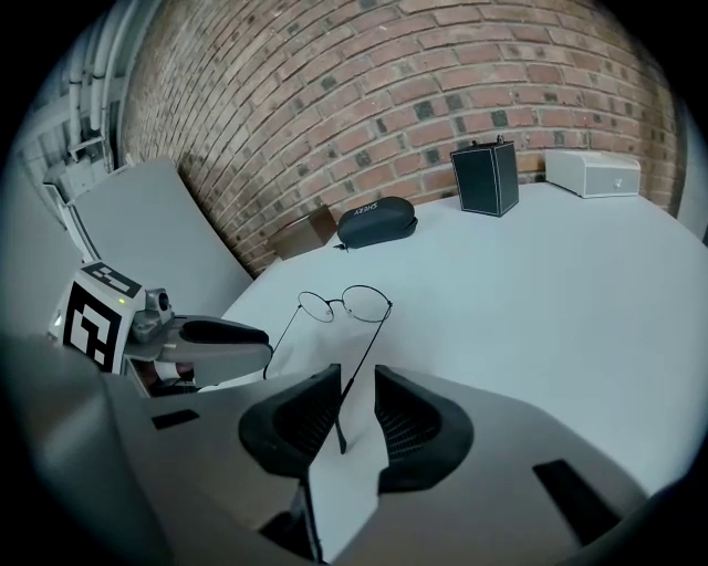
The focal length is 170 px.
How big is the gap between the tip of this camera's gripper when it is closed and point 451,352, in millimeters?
90

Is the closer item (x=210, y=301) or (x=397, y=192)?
(x=397, y=192)

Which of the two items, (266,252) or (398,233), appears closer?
(398,233)

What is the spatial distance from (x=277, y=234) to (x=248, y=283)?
45.4cm

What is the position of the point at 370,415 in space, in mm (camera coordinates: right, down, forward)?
(11, 107, 116)

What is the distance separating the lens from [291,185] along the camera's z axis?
1.631ft

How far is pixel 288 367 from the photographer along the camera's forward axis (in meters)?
0.19

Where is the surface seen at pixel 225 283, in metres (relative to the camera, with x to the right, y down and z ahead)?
(-0.628, -0.001, 0.679)

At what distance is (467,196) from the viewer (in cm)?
25.8

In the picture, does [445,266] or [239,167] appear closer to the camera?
[445,266]

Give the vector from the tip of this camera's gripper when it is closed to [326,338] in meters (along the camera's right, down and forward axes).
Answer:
(-0.030, 0.016, 0.095)

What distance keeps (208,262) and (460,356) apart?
92.4 cm

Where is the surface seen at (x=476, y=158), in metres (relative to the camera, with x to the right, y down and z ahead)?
(0.190, -0.199, 0.195)

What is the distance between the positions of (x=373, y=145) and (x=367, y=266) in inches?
13.56

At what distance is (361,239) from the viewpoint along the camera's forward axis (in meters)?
0.33

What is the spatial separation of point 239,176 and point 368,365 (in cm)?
77.0

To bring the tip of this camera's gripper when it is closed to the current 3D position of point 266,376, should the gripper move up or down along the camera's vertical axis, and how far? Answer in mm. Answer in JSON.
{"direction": "down", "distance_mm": 73}

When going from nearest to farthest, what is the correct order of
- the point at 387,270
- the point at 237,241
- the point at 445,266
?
the point at 445,266
the point at 387,270
the point at 237,241

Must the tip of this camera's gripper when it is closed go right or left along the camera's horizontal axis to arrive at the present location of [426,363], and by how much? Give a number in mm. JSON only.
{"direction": "right", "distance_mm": 67}

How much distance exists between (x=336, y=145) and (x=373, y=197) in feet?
0.60

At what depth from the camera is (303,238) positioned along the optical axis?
477 millimetres

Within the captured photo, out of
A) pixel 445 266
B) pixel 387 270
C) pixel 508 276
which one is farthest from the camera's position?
pixel 387 270

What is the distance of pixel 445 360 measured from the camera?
0.12 meters

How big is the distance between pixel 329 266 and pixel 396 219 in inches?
6.65

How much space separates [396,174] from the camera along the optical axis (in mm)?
401

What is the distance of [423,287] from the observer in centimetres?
19.4

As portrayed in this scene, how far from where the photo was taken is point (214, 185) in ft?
1.82
